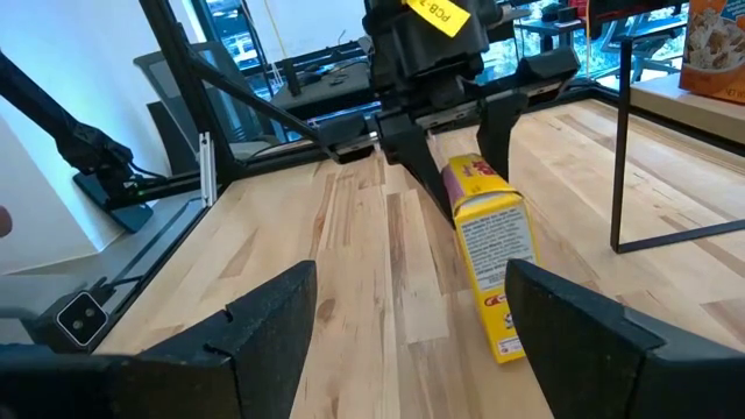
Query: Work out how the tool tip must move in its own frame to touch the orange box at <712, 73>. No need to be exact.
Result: right 176 millimetres, up 53 millimetres and forward 128 millimetres
